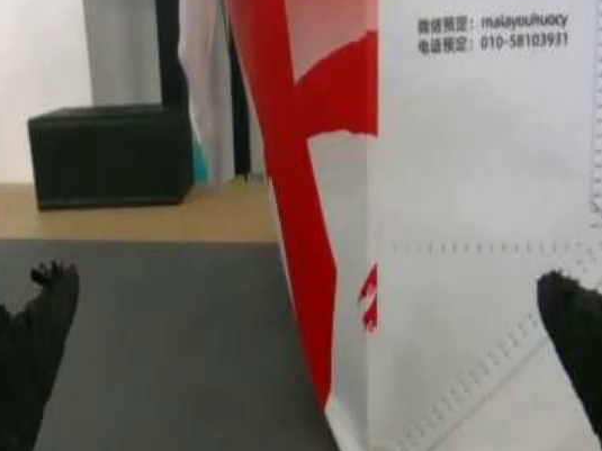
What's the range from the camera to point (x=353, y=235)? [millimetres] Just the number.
241
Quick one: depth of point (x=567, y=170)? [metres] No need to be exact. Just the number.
0.23
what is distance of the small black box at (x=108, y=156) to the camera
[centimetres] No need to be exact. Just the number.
72
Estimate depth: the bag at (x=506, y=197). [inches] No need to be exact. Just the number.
9
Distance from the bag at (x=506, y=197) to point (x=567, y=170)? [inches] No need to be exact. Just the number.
1
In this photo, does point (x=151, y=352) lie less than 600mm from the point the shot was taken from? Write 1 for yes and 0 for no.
1
